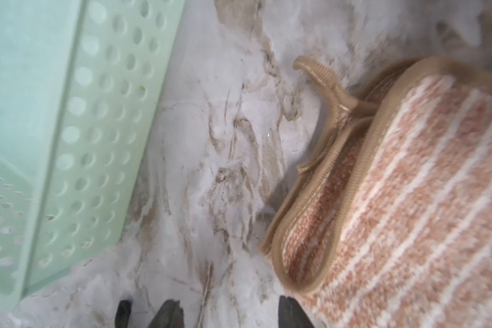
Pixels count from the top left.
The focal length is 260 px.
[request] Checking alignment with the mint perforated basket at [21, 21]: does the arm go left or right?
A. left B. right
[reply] A. left
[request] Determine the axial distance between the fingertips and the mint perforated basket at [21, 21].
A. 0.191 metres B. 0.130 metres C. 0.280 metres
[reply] A. 0.191 metres
